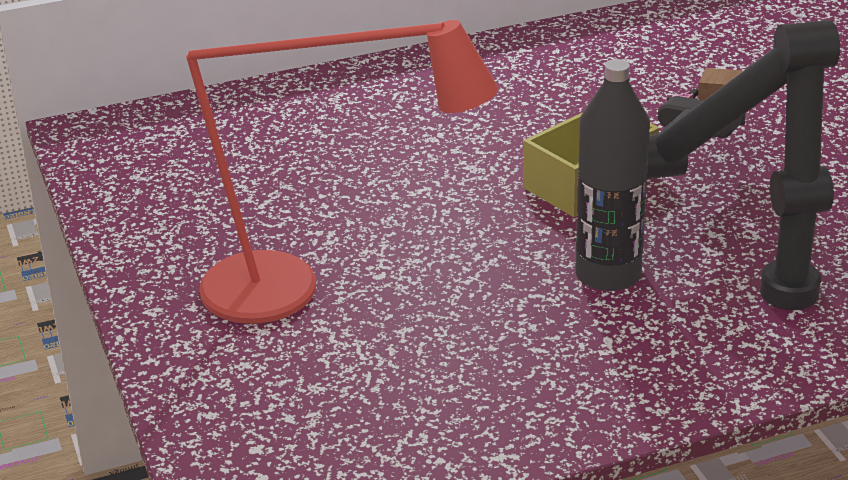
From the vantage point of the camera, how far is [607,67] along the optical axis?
2060 mm

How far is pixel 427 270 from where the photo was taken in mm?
2253

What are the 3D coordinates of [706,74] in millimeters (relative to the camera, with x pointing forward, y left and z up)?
(2382, -401, 235)

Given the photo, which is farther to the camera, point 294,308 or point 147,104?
point 147,104

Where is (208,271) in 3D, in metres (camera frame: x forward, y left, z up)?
(2.233, 0.287, -0.042)

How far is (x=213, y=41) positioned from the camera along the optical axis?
265.8cm

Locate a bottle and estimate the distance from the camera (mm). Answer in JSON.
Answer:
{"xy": [612, 184], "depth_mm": 2111}

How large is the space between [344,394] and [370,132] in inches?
24.63

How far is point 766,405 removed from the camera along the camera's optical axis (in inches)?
78.85

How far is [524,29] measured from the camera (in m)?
2.827

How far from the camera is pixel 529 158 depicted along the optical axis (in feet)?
7.802

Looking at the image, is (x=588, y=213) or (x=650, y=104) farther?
(x=650, y=104)

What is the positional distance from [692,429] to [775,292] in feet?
0.891

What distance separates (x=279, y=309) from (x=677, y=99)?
2.076 feet

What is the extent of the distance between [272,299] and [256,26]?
65.0 cm

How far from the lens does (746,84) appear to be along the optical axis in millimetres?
2067

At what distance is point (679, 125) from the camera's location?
7.077 feet

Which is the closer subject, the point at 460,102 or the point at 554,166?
the point at 460,102
